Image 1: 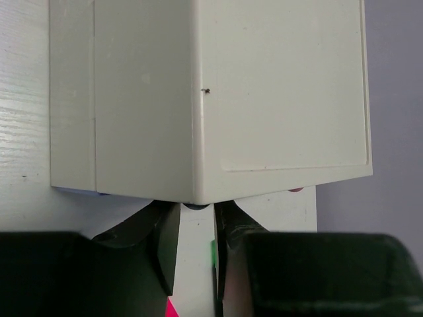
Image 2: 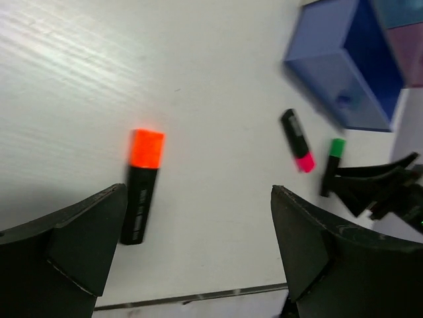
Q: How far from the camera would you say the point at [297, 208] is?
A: 10.6 cm
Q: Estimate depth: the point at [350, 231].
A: 8.0 cm
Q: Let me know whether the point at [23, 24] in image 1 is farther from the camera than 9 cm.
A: yes
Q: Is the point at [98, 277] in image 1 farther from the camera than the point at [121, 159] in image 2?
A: no
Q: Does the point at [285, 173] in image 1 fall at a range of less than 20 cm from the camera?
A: yes
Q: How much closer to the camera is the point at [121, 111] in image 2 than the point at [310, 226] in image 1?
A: 30.3 cm
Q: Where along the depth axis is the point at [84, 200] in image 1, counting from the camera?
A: 20.9 cm
